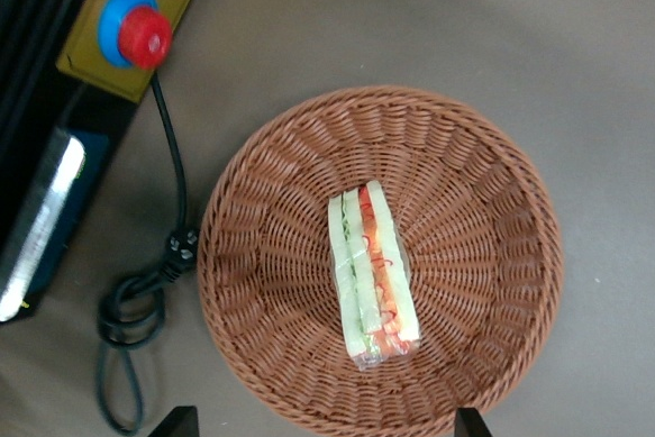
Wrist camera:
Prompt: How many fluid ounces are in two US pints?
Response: 32 fluid ounces

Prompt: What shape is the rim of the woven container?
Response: Round

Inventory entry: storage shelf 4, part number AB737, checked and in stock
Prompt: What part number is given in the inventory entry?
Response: AB737

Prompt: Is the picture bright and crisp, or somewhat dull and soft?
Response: Somewhat dull and soft

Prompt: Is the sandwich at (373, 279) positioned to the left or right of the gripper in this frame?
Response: right

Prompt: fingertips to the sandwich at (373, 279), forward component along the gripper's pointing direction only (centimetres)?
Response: 14.9

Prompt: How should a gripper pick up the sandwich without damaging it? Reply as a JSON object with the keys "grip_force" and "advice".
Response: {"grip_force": "light", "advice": "Close gently on the sides of the wrapped sandwich and lift slowly so the soft bread is not crushed."}

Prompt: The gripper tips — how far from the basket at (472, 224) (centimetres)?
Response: 25.7

